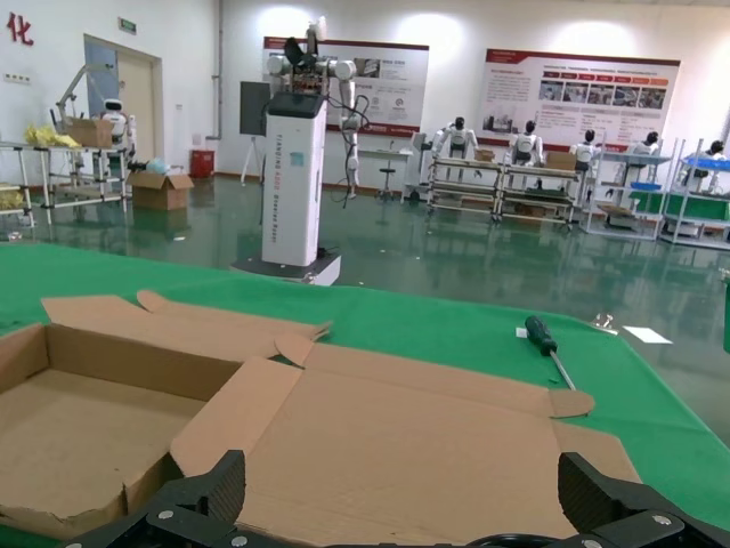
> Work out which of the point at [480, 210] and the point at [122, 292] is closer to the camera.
The point at [122, 292]
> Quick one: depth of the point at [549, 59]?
Approximately 19.4 feet
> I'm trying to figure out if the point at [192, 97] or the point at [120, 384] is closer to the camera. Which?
The point at [120, 384]
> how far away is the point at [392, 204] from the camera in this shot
Approximately 20.2 feet
